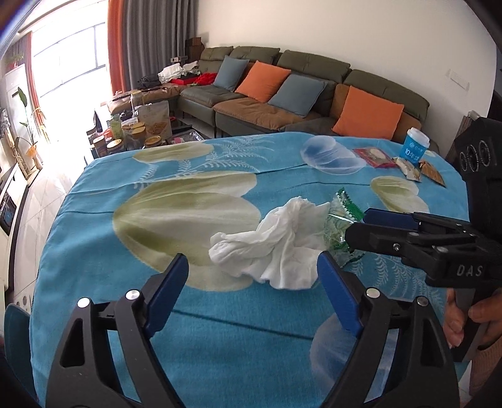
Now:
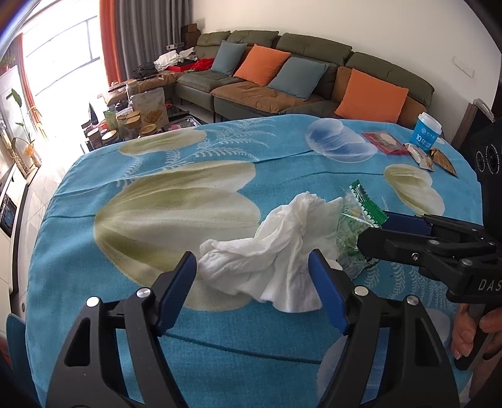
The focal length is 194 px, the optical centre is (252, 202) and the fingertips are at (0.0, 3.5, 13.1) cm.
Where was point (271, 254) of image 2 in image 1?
[269, 245]
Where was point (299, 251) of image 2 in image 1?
[291, 242]
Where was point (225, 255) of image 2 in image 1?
[232, 244]
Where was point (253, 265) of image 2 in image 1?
[255, 253]
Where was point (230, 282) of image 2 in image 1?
[235, 266]
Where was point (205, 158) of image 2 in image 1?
[213, 168]
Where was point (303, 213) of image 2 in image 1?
[295, 212]
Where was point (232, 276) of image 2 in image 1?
[238, 260]
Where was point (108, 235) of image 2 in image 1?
[128, 228]
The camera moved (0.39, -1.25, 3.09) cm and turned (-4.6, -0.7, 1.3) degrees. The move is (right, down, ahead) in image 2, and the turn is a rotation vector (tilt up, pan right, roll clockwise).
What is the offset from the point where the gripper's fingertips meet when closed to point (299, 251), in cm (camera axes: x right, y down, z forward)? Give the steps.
Same point in image 1: (291, 242)
Lens distortion: small
With the camera's turn undone = (291, 242) rotated by (4.6, 0.7, -1.3) degrees = (294, 225)
Parallax in y = 225 - 251 = -26 px
Pixels from centre = 225 - 202 = 23 px
Depth = (focal length * move down - pixels from centre * move ahead) / parallax = (194 * (-1.25) - 23 * 3.09) / (-26) = (-242.5 - 71.07) / (-26) = -313.57 / (-26) = 12.1 cm
Right of the camera ≈ 3.1 cm
Down from the camera ≈ 3.2 cm
From the fingertips = (right, down, depth) - fingertips = (3.1, 3.2, 12.1) - (0.0, 3.5, 13.1) = (3.1, -0.3, -1.0) cm
If I closed now, would that point be between the fingertips? maybe
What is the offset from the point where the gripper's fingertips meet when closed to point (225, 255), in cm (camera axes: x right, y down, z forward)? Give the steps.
Same point in image 1: (232, 244)
Lens distortion: small
With the camera's turn undone = (232, 244) rotated by (4.6, 0.7, -1.3) degrees = (235, 228)
Parallax in y = 228 - 255 = -27 px
Pixels from centre = 228 - 202 = 26 px
Depth = (focal length * move down - pixels from centre * move ahead) / parallax = (194 * (-1.25) - 26 * 3.09) / (-27) = (-242.5 - 80.34) / (-27) = -322.84 / (-27) = 12.0 cm
Right of the camera ≈ -1.7 cm
Down from the camera ≈ 3.4 cm
From the fingertips = (right, down, depth) - fingertips = (-1.7, 3.4, 12.0) - (0.0, 3.5, 13.1) = (-1.7, -0.1, -1.1) cm
If I closed now, would that point be between the fingertips? yes
